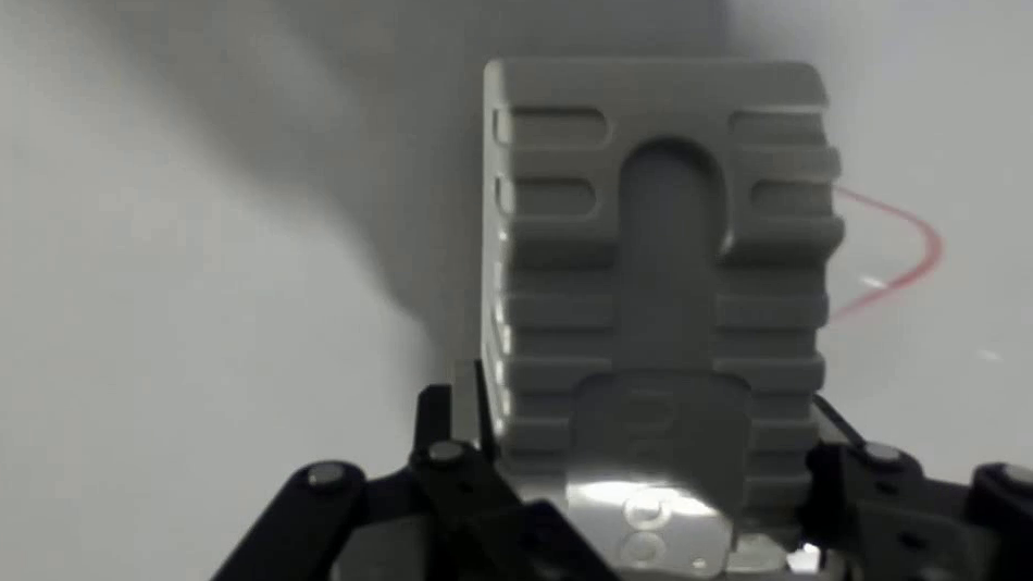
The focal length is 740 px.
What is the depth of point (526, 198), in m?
0.12
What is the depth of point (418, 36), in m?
0.16
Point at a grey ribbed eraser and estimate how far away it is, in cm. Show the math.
Pixel: (662, 230)
Edge pixels: (661, 478), (664, 59)
Size in the image = √((664 - 661)² + (478 - 59)²) = 419 px
Real size ≈ 7.0 cm
Depth = focal length × real size / size in the image = 740 × 7.0 / 419 = 12.4 cm
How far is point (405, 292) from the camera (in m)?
0.18
